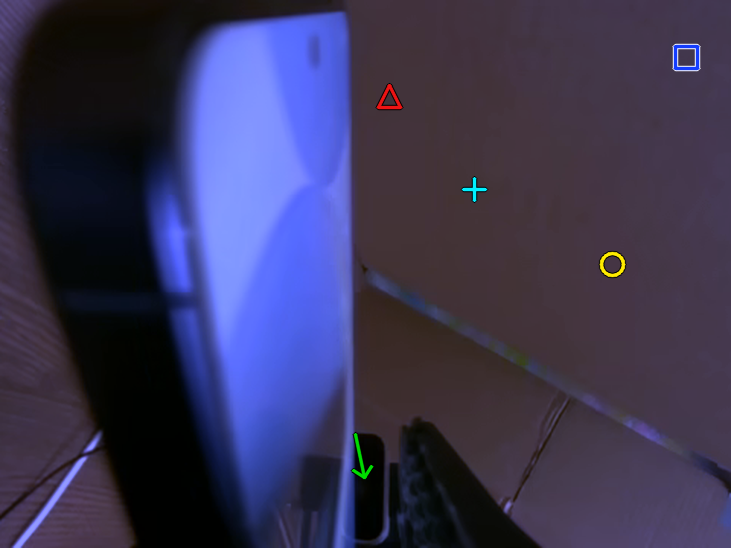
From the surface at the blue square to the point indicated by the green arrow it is 13.0in.
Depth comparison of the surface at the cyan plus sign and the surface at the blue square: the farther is the surface at the cyan plus sign.
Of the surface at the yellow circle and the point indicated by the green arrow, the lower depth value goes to the point indicated by the green arrow.
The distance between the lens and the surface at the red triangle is 20.9in.
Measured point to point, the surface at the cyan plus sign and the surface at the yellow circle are 6.6in apart.
